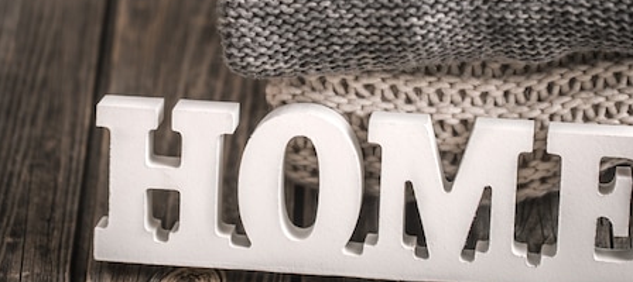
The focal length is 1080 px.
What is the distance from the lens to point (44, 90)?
2.86ft

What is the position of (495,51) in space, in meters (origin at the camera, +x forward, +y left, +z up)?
(0.67, -0.11, 0.06)

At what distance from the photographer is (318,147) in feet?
2.26

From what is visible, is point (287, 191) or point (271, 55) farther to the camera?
point (287, 191)

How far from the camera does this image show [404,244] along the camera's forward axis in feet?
2.30

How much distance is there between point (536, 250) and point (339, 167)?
16 centimetres

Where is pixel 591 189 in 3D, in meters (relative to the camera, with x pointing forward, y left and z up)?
(0.68, -0.17, -0.03)

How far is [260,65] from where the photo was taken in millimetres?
674

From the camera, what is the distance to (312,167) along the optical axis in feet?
2.46

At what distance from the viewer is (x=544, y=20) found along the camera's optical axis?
25.5 inches

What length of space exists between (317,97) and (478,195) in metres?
0.12

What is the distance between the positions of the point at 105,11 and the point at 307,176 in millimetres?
285

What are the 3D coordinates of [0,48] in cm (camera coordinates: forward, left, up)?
(90, 26, 8)

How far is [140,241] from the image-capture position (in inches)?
28.2

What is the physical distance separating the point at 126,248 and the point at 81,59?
0.23m

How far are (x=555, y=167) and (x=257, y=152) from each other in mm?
202

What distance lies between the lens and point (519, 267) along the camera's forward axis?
694mm

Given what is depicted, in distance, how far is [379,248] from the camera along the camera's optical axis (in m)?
0.70

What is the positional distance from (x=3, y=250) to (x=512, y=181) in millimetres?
350
